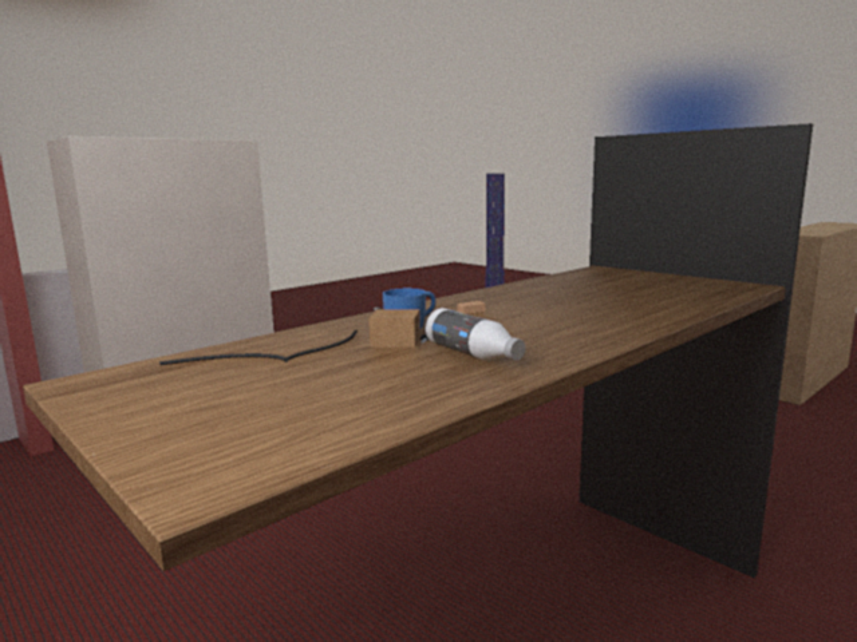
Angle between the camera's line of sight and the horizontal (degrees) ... 14 deg
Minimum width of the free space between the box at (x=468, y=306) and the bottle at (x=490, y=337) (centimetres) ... 19.1 centimeters
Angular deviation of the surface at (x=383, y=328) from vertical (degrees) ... 0 deg
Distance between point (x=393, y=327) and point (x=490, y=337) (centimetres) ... 18.4 centimeters
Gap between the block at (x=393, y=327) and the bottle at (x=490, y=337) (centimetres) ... 1.8 centimeters
